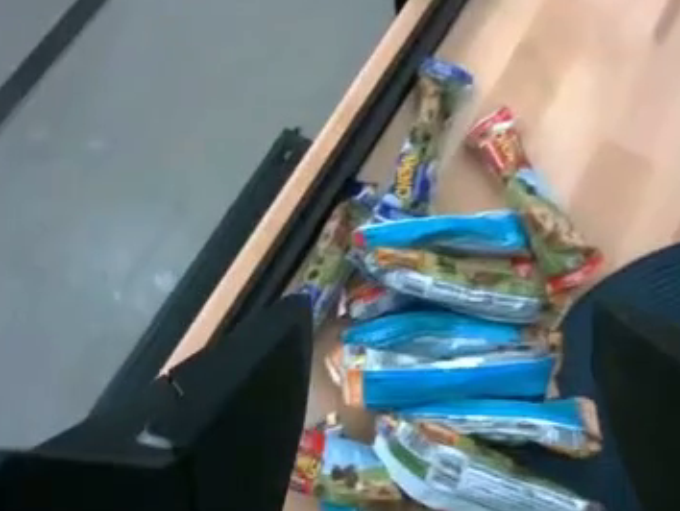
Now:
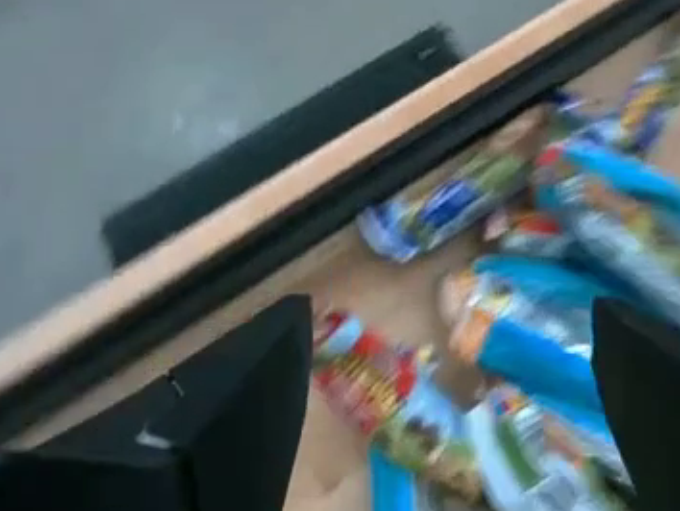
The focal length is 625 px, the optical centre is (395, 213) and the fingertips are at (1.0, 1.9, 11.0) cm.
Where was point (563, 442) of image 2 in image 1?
[444, 432]
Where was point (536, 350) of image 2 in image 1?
[397, 380]
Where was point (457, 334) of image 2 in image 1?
[346, 392]
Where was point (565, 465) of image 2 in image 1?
[445, 448]
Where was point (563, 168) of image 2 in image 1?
[366, 246]
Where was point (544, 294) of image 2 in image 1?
[389, 340]
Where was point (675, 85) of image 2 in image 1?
[424, 146]
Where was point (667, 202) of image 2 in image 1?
[450, 234]
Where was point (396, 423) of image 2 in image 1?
[325, 476]
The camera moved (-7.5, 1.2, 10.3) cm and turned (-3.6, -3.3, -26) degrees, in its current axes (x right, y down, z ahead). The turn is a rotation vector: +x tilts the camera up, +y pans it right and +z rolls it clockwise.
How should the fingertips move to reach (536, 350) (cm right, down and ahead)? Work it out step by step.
Match in image 1: (397, 380)
Lens distortion: small
Without the rotation = (397, 380) rotated by (3.6, 3.3, 26) degrees = (368, 332)
Disparity in x = 368 - 536 = -168 px
Pixels from centre = 368 - 395 = -27 px
Depth = (focal length × move right - pixels from centre × move ahead) / disparity = (625 × (-7.5) - (-27) × 10.3) / (-168) = (-4687.5 - (-278.1)) / (-168) = -4409.4 / (-168) = 26.2 cm
Right of the camera = (x - centre x) × depth / focal length = (536 - 395) × 26.2 / 625 = 5.9 cm
Down from the camera = (y - centre y) × depth / focal length = (350 - 213) × 26.2 / 625 = 5.7 cm
From the fingertips = (right, down, depth) - fingertips = (5.9, 5.7, 26.2) - (1.0, 1.9, 11.0) = (4.9, 3.8, 15.2) cm
Is that point where the fingertips would close? no
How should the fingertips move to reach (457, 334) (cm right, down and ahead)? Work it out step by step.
Match in image 1: (346, 392)
Lens distortion: small
Without the rotation = (346, 392) rotated by (3.6, 3.3, 26) degrees = (318, 320)
Disparity in x = 318 - 457 = -139 px
Pixels from centre = 318 - 395 = -77 px
Depth = (focal length × move right - pixels from centre × move ahead) / disparity = (625 × (-7.5) - (-77) × 10.3) / (-139) = (-4687.5 - (-793.1)) / (-139) = -3894.4 / (-139) = 28.0 cm
Right of the camera = (x - centre x) × depth / focal length = (457 - 395) × 28.0 / 625 = 2.8 cm
Down from the camera = (y - centre y) × depth / focal length = (334 - 213) × 28.0 / 625 = 5.4 cm
From the fingertips = (right, down, depth) - fingertips = (2.8, 5.4, 28.0) - (1.0, 1.9, 11.0) = (1.8, 3.5, 17.0) cm
Is that point where the fingertips would close? no
